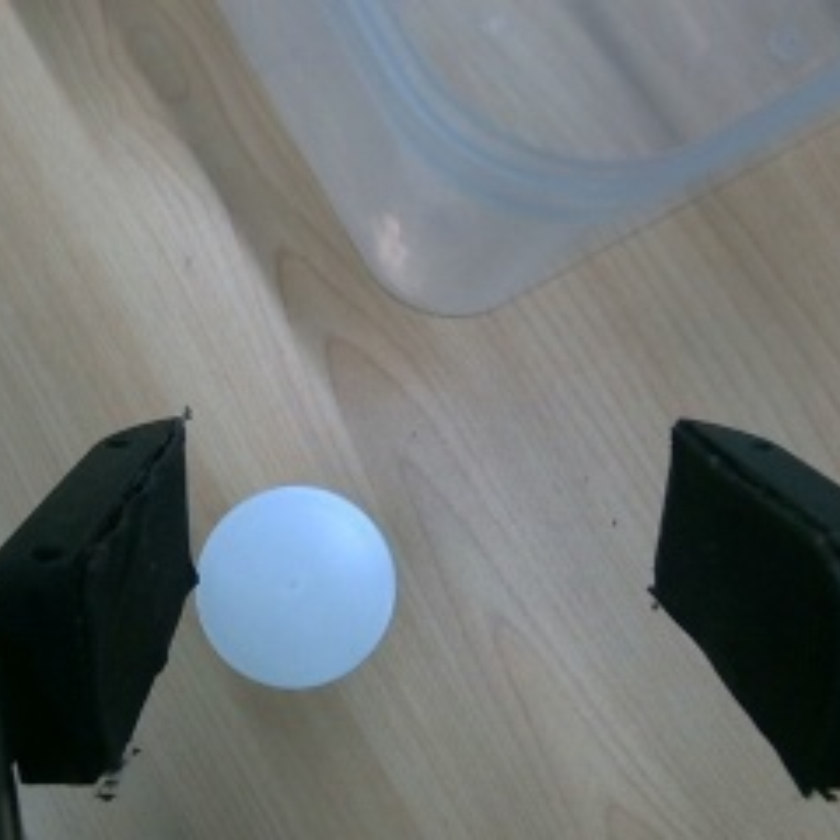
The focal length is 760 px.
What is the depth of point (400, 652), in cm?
20.4
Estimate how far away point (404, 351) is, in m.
0.21
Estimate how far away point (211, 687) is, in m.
0.20
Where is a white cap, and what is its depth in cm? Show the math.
Pixel: (295, 593)
Edges: (295, 488), (295, 687)
Size in the image = 687 - 488 = 199 px
Physical size ~ 3.9 cm
Distance from the camera = focal length * physical size / size in the image = 760 * 3.9 / 199 = 14.9 cm
